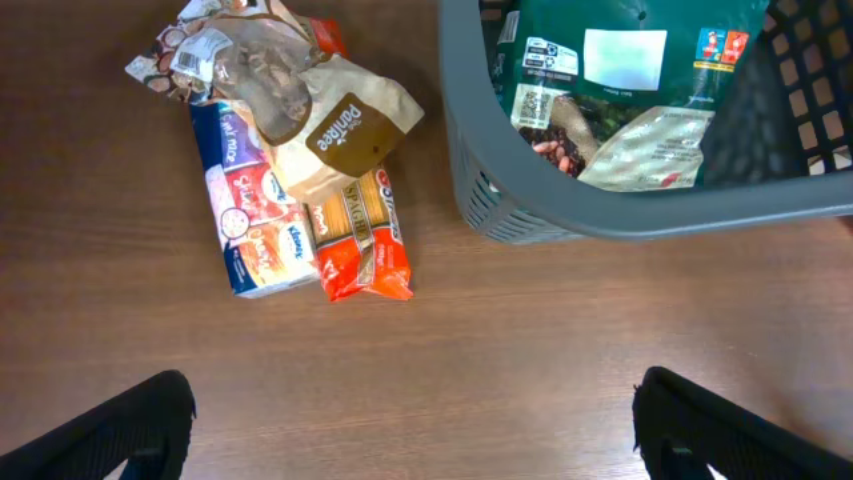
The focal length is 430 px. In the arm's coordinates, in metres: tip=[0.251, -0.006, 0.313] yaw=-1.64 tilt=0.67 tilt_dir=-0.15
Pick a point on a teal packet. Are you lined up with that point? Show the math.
Teal packet: at (615, 67)
Spot straight below the gripper: (404, 349)
Gap right in the image ≈ 0.159 m
Gap up in the image ≈ 0.221 m
Image right, in the arm's axes = (cos(yaw), sin(yaw)) = (cos(-1.64), sin(-1.64)) = (-0.069, -0.998)
Image up, in the arm's axes = (-sin(yaw), cos(yaw)) = (0.998, -0.069)
Move = gap right × image right + gap up × image up = 0.159 × (-0.069, -0.998) + 0.221 × (0.998, -0.069) = (0.210, -0.174) m
Target = tip + move = (0.251, -0.006) + (0.210, -0.174) = (0.461, -0.180) m
Length of the move = √(0.210² + (-0.174)²) = 0.273 m
Lined up (within 0.02 m)? 0.273 ≥ 0.02, so no
